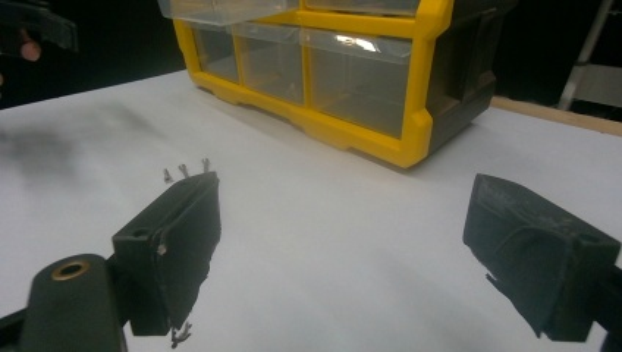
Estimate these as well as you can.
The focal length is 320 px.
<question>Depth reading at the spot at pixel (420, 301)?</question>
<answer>17.1 centimeters</answer>
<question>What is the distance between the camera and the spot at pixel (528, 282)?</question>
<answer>7.1 centimeters</answer>
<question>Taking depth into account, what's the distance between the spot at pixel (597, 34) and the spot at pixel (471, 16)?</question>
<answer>130.8 centimeters</answer>
